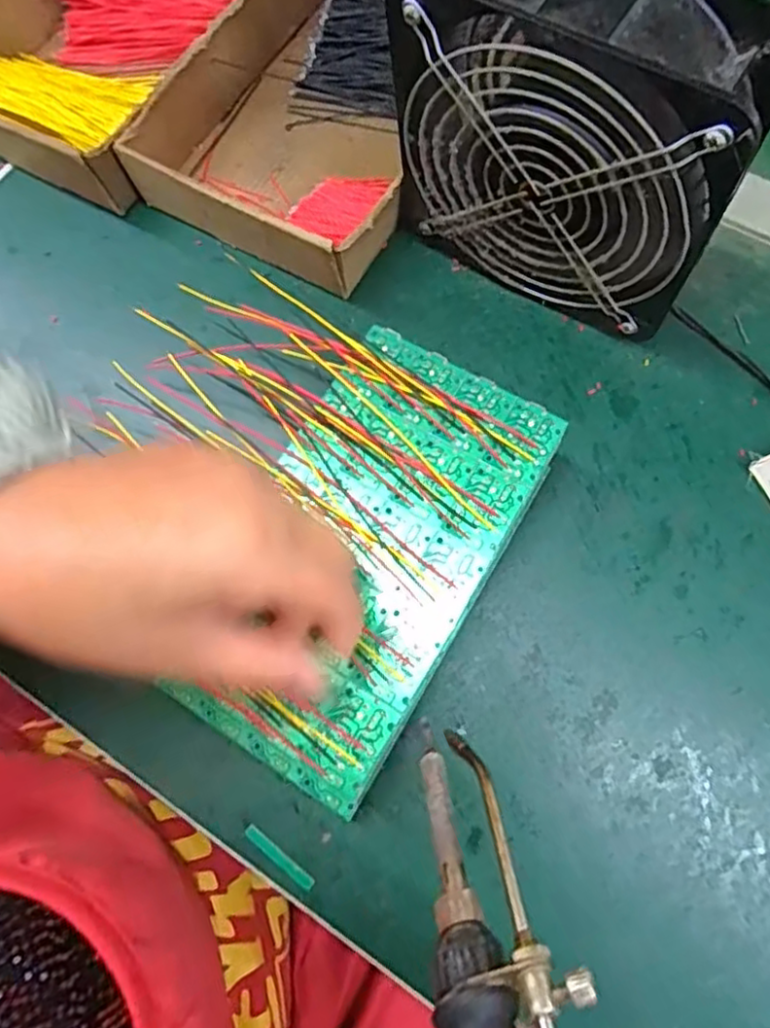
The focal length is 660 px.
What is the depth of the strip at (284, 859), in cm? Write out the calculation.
Edges: (245, 828), (312, 889)
Real size ≈ 3.8 cm
Size in pixels = √((312 − 245)² + (889 − 828)²) = 91 px
Distance = focal length × real size / size in pixels = 660 × 3.8 / 91 = 27.6 cm
